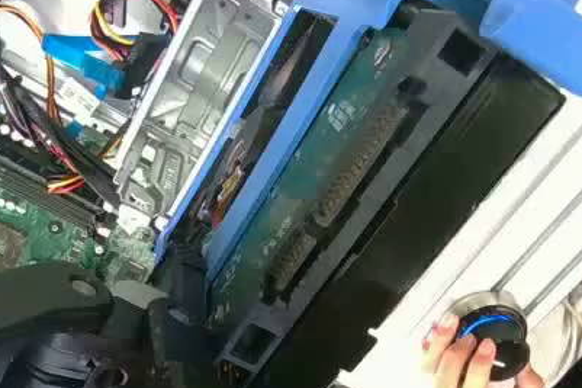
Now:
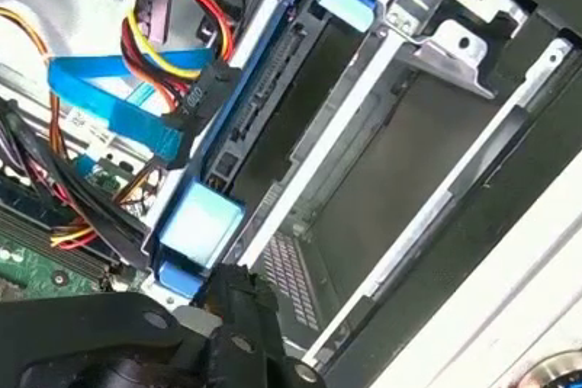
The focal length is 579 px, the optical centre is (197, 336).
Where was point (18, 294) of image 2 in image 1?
[20, 241]
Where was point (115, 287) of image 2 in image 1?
[100, 232]
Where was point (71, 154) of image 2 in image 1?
[65, 123]
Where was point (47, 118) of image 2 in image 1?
[45, 94]
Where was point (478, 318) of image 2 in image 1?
hidden
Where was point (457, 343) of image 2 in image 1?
hidden
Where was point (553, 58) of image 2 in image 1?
hidden
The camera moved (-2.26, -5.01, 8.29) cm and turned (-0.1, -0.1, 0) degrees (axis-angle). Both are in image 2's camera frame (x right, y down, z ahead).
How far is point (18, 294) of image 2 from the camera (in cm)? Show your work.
In image 1: (20, 241)
Lens distortion: small
Without the rotation = (20, 241) rotated by (0.1, 0.1, 0) degrees = (21, 240)
Shift in y = 240 - 294 = -54 px
Pixels from centre = 240 - 336 = -96 px
Depth = (focal length × move down - pixels from centre × move ahead) / shift = (579 × (-5.01) - (-96) × 8.29) / (-54) = (-2900.79 - (-795.84)) / (-54) = -2104.95 / (-54) = 39.0 cm
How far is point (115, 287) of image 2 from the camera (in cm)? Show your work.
In image 1: (100, 232)
Lens distortion: small
Without the rotation = (100, 232) rotated by (0.1, 0.1, 0) degrees = (101, 231)
Shift in y = 231 - 287 = -56 px
Pixels from centre = 231 - 336 = -105 px
Depth = (focal length × move down - pixels from centre × move ahead) / shift = (579 × (-5.01) - (-105) × 8.29) / (-56) = (-2900.79 - (-870.45)) / (-56) = -2030.34 / (-56) = 36.3 cm
